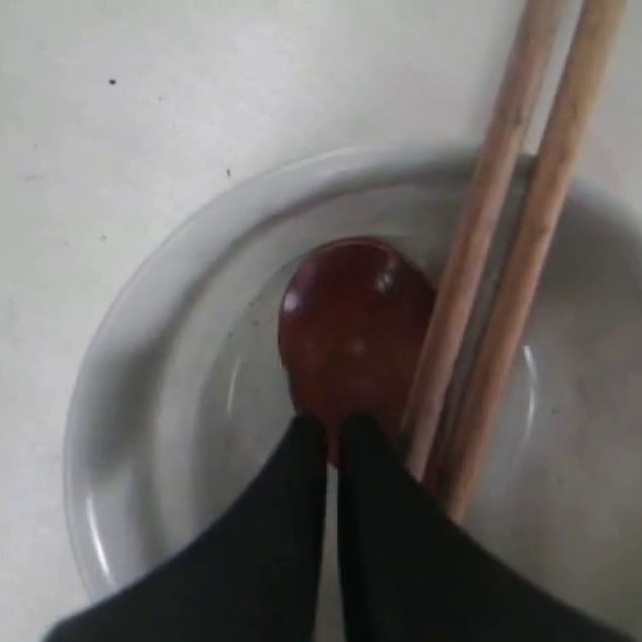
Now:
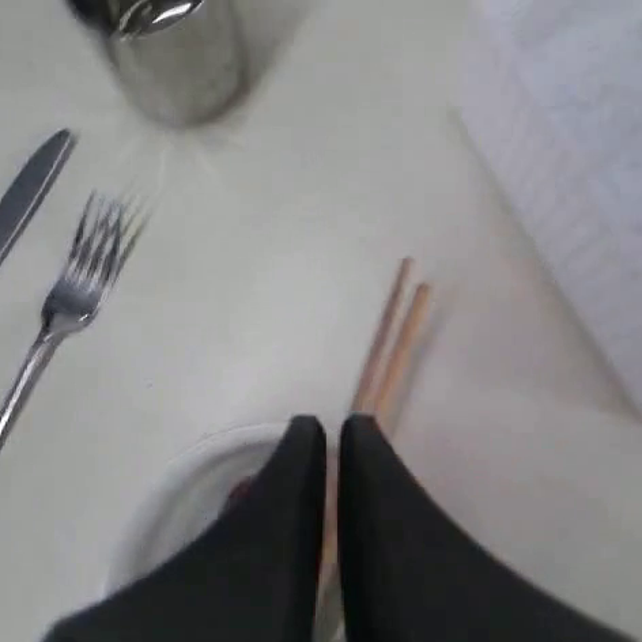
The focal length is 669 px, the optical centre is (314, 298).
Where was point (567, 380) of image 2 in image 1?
out of view
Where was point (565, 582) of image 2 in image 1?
out of view
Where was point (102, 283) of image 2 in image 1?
out of view
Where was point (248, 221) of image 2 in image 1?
out of view
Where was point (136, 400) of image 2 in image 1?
[110, 110]
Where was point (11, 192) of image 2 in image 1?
out of view
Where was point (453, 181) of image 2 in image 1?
out of view
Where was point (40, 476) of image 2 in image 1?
out of view
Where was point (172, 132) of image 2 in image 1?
out of view
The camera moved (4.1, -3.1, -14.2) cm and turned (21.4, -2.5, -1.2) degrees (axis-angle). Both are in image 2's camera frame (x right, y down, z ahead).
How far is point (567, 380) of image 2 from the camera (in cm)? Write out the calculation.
In image 1: out of view, so can't triangulate
Depth by eye ≈ 31.1 cm
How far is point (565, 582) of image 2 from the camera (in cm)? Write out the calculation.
In image 1: out of view, so can't triangulate
Depth by eye ≈ 29.5 cm
